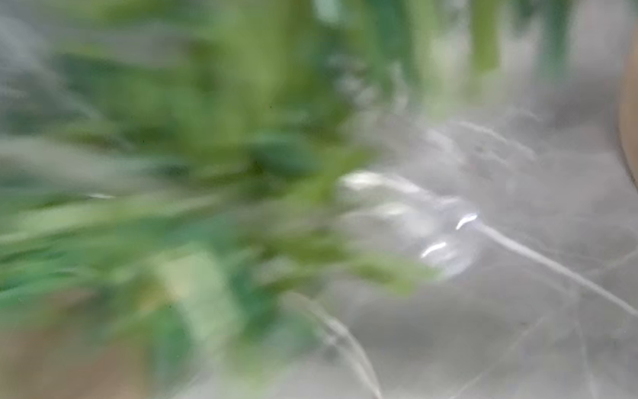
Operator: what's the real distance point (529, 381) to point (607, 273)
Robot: 4.1 cm
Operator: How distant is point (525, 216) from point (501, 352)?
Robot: 4.3 cm
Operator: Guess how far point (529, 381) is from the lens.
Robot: 15.0 cm
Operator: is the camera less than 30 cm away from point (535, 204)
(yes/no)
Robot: Yes
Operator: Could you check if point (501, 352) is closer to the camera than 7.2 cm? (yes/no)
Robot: No
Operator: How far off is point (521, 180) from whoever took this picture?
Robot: 16.6 cm
